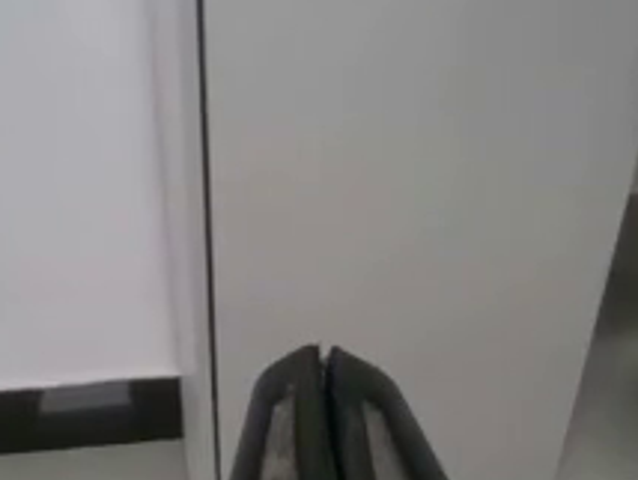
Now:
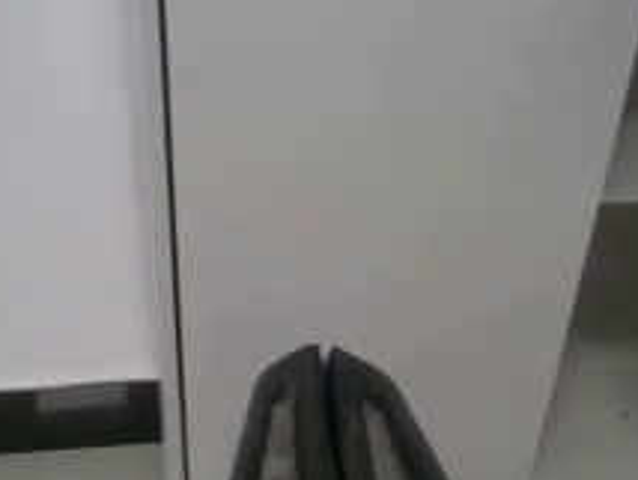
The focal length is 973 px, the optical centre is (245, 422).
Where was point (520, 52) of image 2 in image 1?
[549, 44]
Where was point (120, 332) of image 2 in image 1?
[139, 330]
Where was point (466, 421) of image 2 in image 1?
[493, 413]
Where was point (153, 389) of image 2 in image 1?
[172, 385]
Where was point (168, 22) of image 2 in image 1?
[202, 18]
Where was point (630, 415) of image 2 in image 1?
out of view
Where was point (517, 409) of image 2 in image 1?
[543, 401]
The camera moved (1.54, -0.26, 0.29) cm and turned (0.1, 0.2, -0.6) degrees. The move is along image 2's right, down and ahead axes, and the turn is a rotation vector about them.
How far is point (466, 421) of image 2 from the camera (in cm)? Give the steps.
Same point in image 1: (493, 413)
Lens distortion: small
With the camera's turn undone = (493, 413) rotated by (-0.1, -0.2, 0.6) degrees = (489, 417)
Shift in x = 489 - 466 = 23 px
Pixels from centre = 489 - 245 = 244 px
Depth = (focal length × move right - pixels from centre × move ahead) / shift = (973 × 1.54 - 244 × 0.29) / 23 = (1498.42 - 70.76) / 23 = 1427.66 / 23 = 62.1 cm
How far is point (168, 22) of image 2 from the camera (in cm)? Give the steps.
Same point in image 1: (202, 18)
Lens distortion: small
With the camera's turn undone = (202, 18) rotated by (-0.1, -0.2, 0.6) degrees = (203, 19)
Shift in x = 203 - 168 = 35 px
Pixels from centre = 203 - 245 = -42 px
Depth = (focal length × move right - pixels from centre × move ahead) / shift = (973 × 1.54 - (-42) × 0.29) / 35 = (1498.42 - (-12.18)) / 35 = 1510.6 / 35 = 43.2 cm
